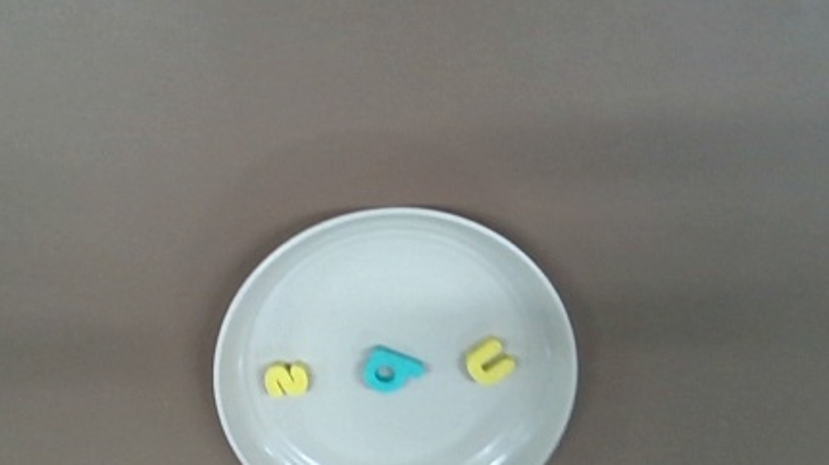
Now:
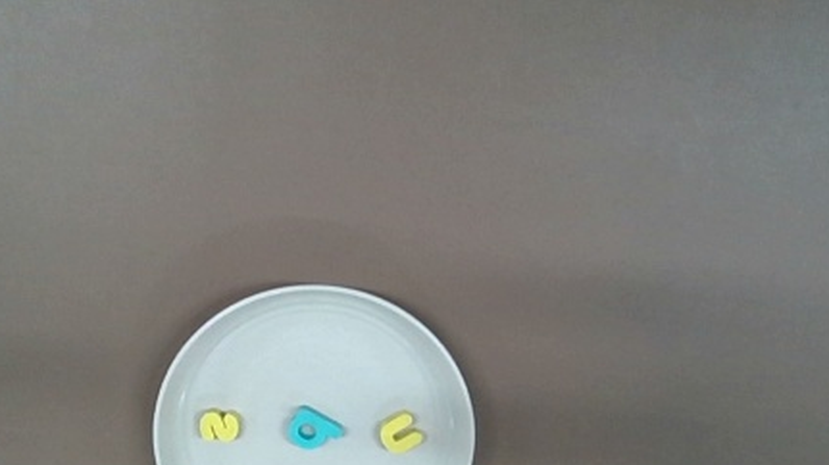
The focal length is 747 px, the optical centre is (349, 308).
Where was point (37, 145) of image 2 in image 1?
[29, 90]
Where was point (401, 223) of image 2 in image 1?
[463, 120]
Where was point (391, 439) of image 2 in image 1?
[479, 369]
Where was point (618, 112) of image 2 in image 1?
out of view
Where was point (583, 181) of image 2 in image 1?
[678, 36]
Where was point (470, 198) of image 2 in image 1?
[543, 78]
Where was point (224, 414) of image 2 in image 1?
[289, 366]
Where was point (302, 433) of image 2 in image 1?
[380, 376]
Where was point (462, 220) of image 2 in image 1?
[536, 105]
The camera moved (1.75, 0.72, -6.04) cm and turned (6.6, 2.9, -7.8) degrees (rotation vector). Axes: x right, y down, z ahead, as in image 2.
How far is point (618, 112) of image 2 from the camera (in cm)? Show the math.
Match in image 1: out of view, so can't triangulate
Depth ~ 43.7 cm
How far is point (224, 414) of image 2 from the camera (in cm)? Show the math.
Match in image 1: (289, 366)
Lens distortion: small
Without the rotation = (289, 366) rotated by (-6.6, -2.9, 7.8) degrees = (236, 443)
Parallax in y = 443 - 414 = 29 px
Pixels from centre = 443 - 308 = 135 px
Depth = (focal length * move down - pixels from centre * move ahead) / parallax = (747 * 0.72 - 135 * (-6.04)) / 29 = (537.84 - (-815.4)) / 29 = 1353.24 / 29 = 46.7 cm
